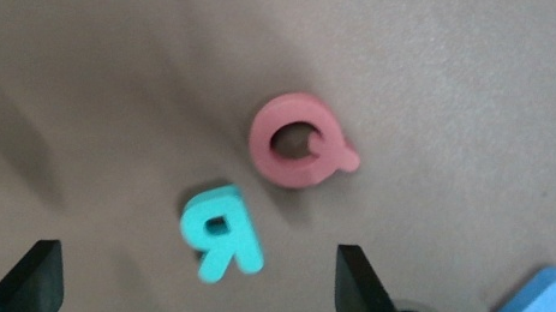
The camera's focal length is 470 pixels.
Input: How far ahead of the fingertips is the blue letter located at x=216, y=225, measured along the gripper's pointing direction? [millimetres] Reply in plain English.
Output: Only counting the approach direction, the blue letter located at x=216, y=225 is forward of the fingertip plane by 14 millimetres.
